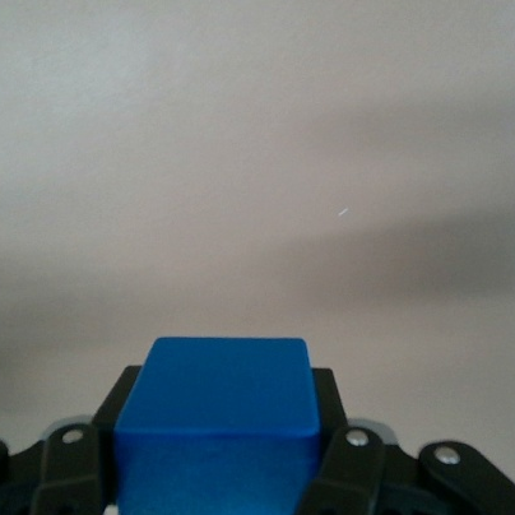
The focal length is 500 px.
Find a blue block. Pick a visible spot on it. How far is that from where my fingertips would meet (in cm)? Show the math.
Where the fingertips would meet: at (232, 395), depth ≈ 16.4 cm
Blue block: at (217, 440), depth ≈ 11.4 cm
Forward = object depth - fingertip depth = 11.4 - 16.4 = -5.0 cm
Right of the fingertips ≈ 0.0 cm
Down from the fingertips ≈ -0.8 cm
Straight-line distance = √(forward² + right² + down²) = √((-5.0)² + 0.0² + (-0.8)²) = 5.1 cm
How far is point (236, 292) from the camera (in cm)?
36.6
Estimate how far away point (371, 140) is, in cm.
32.6
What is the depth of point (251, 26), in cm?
31.4
